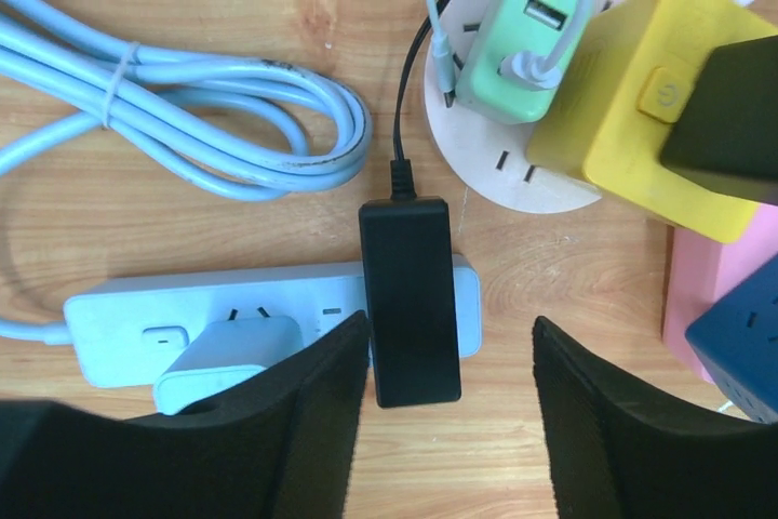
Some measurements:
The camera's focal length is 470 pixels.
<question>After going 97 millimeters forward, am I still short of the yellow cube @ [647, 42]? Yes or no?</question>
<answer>no</answer>
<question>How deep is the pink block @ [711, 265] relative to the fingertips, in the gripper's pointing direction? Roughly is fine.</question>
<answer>about 5 centimeters</answer>
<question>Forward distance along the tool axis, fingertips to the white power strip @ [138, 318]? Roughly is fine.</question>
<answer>about 2 centimeters</answer>
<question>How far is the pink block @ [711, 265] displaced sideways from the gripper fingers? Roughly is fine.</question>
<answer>right 11 centimeters</answer>
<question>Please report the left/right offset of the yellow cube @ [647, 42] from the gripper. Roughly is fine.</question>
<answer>right 5 centimeters</answer>
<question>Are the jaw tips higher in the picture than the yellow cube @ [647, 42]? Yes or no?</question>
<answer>no</answer>
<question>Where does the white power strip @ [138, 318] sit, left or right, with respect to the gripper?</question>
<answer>left</answer>
